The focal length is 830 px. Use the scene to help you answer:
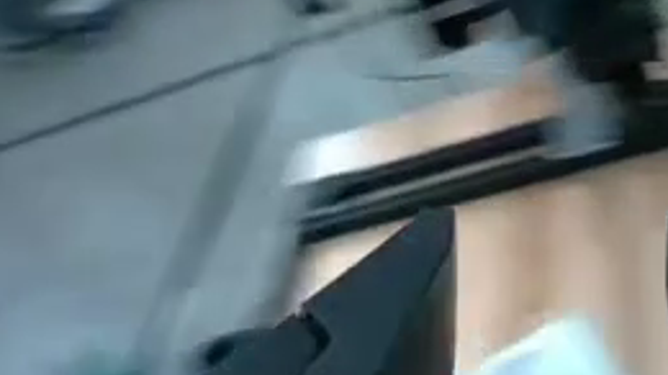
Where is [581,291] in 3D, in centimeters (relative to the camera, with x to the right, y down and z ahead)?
(21.4, 9.1, 70.6)

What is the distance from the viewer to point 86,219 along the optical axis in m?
3.195

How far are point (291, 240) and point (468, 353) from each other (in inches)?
12.34

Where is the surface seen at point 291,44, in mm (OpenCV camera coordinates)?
(-164, -589, 3472)

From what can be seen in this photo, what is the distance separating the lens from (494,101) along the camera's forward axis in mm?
1024

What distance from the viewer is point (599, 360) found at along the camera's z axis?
25.31 inches

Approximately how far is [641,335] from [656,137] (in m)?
0.245

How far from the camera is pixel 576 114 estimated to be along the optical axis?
2.690ft

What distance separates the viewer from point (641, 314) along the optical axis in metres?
0.656

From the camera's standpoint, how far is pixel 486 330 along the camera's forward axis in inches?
28.60

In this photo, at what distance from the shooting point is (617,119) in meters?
0.806

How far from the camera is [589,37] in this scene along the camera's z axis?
53.1cm

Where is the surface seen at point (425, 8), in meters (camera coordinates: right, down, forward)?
(0.062, -0.121, 0.558)

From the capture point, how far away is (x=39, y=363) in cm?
261.2
